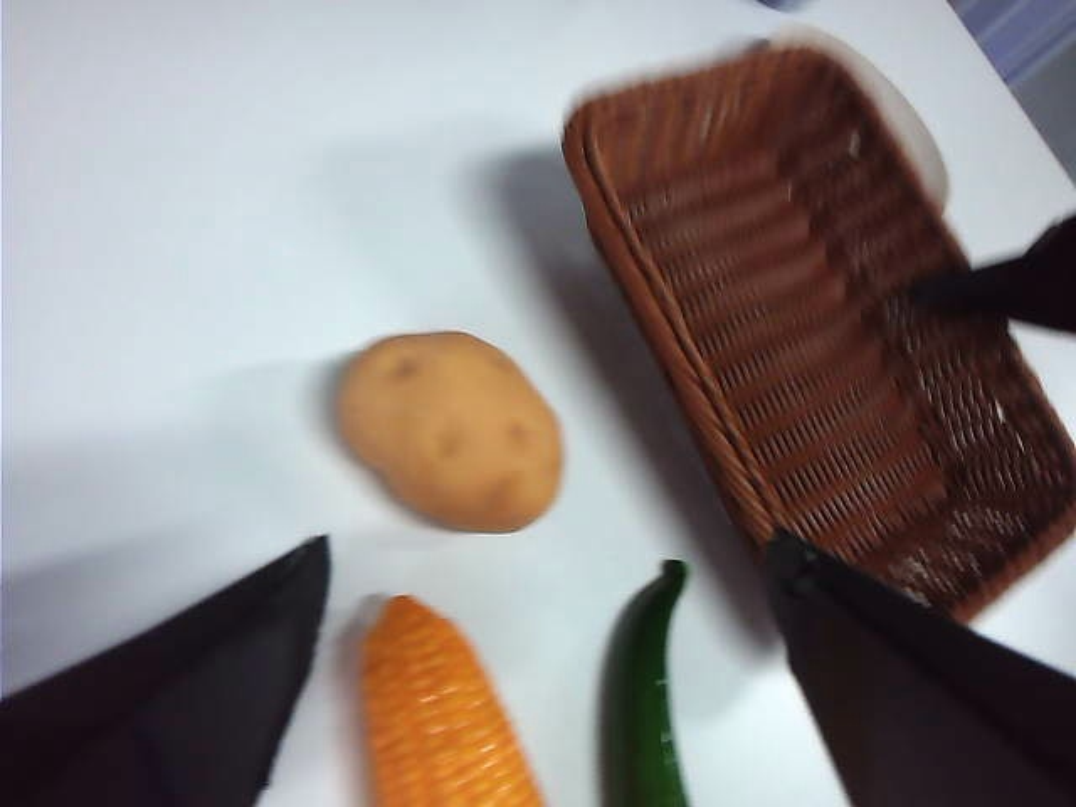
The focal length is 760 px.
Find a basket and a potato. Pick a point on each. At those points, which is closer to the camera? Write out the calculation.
Basket: pixel (824, 321), depth ~ 41.9 cm
Potato: pixel (451, 431), depth ~ 26.5 cm
Compare the depths: 26.5 < 41.9
Answer: potato
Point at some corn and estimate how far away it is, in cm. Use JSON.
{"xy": [441, 715], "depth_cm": 22.8}
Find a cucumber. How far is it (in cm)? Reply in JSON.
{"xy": [643, 708], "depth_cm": 28.4}
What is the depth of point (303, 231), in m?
0.347
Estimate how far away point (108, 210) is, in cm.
30.6
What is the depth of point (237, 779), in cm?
9.9
